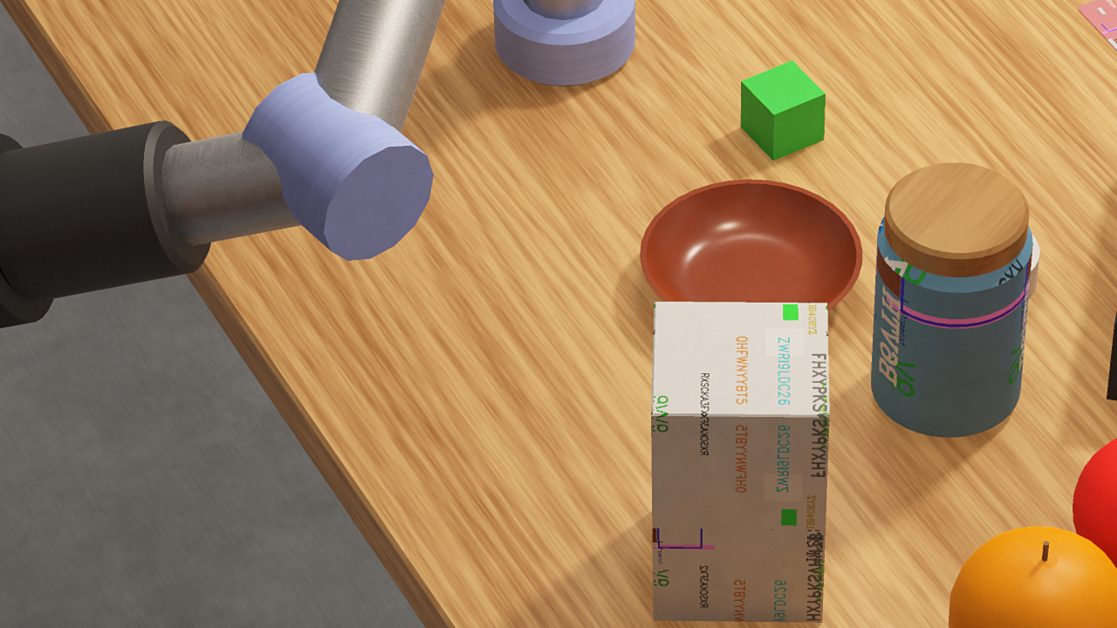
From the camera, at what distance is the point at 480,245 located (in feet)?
6.164

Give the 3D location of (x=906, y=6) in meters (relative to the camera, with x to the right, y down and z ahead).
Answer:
(0.184, -0.163, 2.005)

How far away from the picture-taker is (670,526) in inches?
65.07

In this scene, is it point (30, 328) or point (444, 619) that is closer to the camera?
point (444, 619)

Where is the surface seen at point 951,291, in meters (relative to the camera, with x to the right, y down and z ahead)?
(0.177, -0.010, 1.703)

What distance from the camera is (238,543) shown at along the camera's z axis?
302.7cm

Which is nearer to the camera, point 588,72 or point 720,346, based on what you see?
point 720,346

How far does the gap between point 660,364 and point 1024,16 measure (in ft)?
1.501

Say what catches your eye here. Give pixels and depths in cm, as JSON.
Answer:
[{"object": "block", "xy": [783, 110], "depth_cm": 190.0}, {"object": "bowl", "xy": [751, 246], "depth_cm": 186.8}]

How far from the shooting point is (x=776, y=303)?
1.652 m

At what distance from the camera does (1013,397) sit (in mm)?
1772

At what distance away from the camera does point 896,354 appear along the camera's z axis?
174.6 cm

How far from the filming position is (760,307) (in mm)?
1651

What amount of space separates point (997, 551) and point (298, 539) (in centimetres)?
145.6

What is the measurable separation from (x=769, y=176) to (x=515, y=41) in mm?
153

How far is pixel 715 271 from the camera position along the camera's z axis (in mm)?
1855

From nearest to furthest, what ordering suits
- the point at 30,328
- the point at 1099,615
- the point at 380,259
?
the point at 1099,615 < the point at 380,259 < the point at 30,328

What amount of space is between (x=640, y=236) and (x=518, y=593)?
0.243 metres
